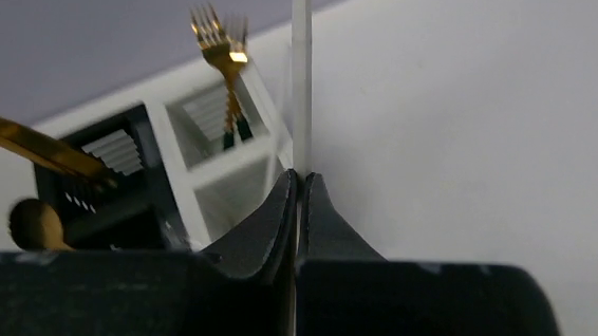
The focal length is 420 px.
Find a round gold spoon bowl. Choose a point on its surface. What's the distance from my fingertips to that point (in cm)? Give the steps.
Where the fingertips would meet: pixel (303, 181), depth ~ 14.9 cm
Round gold spoon bowl: pixel (31, 222), depth ~ 29.9 cm
Forward = object depth - fingertip depth = 29.9 - 14.9 = 15.0 cm
Right of the fingertips ~ -20.5 cm
Down from the fingertips ~ 4.8 cm
Total distance = sqrt(forward**2 + right**2 + down**2) = sqrt(15.0**2 + (-20.5)**2 + 4.8**2) = 25.9 cm
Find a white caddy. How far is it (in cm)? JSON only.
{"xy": [231, 178], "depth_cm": 34.8}
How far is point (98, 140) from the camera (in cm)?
37.5
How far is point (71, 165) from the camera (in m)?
0.358
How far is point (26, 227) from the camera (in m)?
0.295
